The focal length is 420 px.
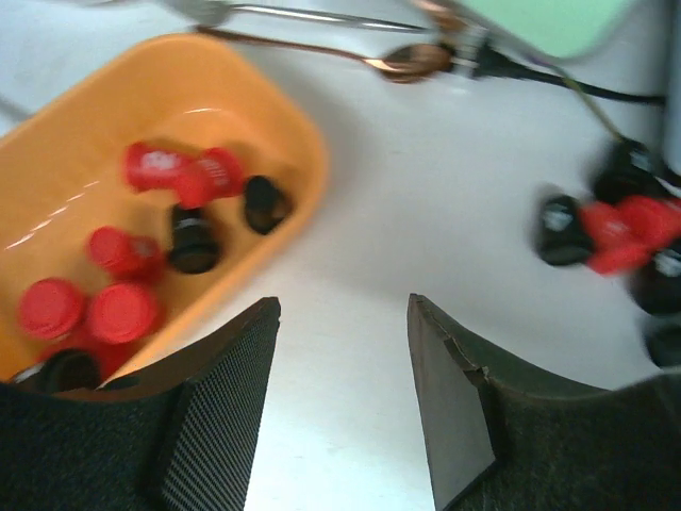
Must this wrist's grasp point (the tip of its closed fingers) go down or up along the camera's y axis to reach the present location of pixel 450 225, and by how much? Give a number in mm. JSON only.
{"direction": "up", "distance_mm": 42}

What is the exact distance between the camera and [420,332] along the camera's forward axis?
120 millimetres

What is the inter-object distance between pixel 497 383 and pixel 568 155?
0.303 m

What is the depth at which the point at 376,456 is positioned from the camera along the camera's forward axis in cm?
26.1

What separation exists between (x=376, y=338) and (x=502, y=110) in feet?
0.671

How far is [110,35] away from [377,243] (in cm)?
28.3

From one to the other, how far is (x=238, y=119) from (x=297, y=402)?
20.9 cm

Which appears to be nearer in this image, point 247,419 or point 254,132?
point 247,419

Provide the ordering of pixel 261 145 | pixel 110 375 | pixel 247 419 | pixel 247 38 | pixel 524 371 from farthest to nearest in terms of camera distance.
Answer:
1. pixel 247 38
2. pixel 261 145
3. pixel 110 375
4. pixel 247 419
5. pixel 524 371

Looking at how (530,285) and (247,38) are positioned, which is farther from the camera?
(247,38)

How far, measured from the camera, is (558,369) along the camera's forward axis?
0.276 meters

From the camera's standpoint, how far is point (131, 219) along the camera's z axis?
0.976ft

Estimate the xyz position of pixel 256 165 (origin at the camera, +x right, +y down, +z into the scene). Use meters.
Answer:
(-0.064, -0.068, 0.307)

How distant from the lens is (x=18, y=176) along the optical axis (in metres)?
0.262

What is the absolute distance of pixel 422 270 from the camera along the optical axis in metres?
0.292

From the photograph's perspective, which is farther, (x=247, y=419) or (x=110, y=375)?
(x=110, y=375)

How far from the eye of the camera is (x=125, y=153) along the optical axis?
27.8 cm

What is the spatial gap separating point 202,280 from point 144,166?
0.279 ft

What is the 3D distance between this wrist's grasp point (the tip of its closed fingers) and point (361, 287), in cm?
14.1

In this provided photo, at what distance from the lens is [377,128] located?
32.2cm

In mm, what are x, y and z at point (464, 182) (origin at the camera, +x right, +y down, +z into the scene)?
(90, -56, 311)

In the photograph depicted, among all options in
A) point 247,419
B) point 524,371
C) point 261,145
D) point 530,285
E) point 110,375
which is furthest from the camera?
point 261,145

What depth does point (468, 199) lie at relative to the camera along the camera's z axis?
12.09 inches

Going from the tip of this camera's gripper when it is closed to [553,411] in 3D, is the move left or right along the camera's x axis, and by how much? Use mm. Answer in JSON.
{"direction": "right", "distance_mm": 28}

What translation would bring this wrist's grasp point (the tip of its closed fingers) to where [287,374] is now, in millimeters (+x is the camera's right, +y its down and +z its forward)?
(-31, 58, 125)

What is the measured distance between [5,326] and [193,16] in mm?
276

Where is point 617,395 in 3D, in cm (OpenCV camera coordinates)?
(2.6, 1.3, 3.9)
